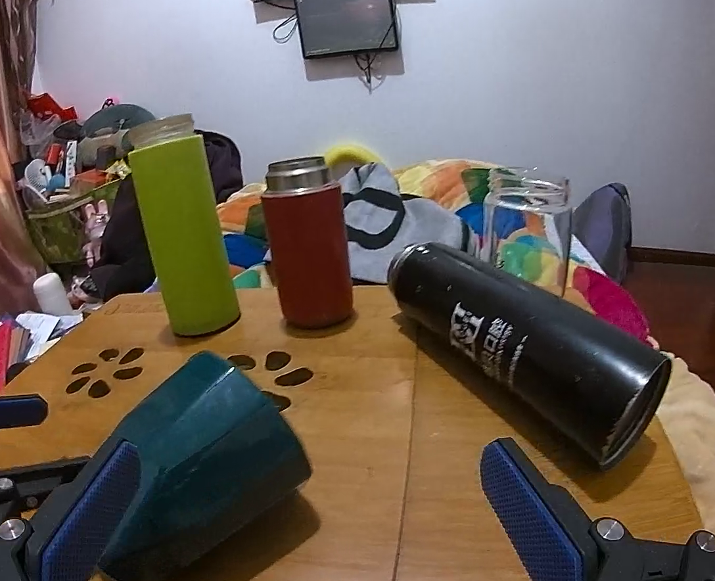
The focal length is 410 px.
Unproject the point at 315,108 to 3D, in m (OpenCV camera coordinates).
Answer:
(-0.168, -0.819, 1.687)

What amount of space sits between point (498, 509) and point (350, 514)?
0.283ft

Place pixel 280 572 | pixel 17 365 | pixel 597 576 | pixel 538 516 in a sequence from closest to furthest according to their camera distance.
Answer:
pixel 597 576 → pixel 538 516 → pixel 280 572 → pixel 17 365

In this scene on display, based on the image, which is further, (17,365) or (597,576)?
(17,365)

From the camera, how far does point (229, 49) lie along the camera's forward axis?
5.147 ft

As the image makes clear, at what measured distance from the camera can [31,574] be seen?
4.4cm

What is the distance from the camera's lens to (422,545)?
0.146 meters

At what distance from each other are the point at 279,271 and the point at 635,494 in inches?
11.18

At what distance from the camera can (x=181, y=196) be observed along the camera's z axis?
0.284 m

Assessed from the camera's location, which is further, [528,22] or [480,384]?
[528,22]

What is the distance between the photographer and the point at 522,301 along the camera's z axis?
0.696 feet

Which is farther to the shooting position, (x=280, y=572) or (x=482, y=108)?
(x=482, y=108)

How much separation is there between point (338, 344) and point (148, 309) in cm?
22.7

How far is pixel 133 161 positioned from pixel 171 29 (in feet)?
6.051

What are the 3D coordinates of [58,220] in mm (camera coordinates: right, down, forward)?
(-1379, -369, 1516)

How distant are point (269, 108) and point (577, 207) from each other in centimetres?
147.5

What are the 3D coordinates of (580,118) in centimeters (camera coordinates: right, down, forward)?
(103.2, -79.5, 153.6)

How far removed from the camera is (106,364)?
295 millimetres

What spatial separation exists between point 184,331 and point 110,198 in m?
1.569

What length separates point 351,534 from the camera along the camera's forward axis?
15.2 cm

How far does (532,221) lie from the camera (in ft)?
0.853

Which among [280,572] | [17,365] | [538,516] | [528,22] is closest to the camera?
[538,516]

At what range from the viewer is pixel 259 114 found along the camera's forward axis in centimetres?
171.7
